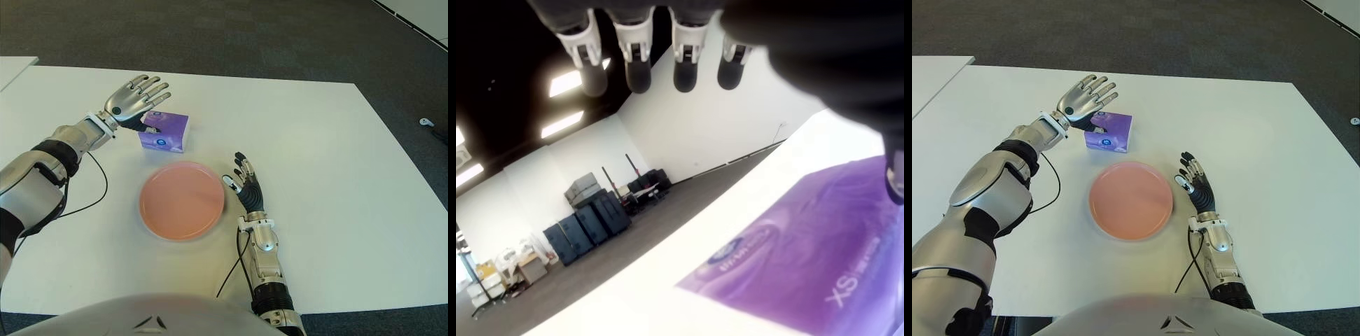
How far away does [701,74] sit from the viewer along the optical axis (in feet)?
14.331

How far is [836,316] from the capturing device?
2.27 inches

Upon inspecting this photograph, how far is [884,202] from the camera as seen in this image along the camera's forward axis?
88 millimetres
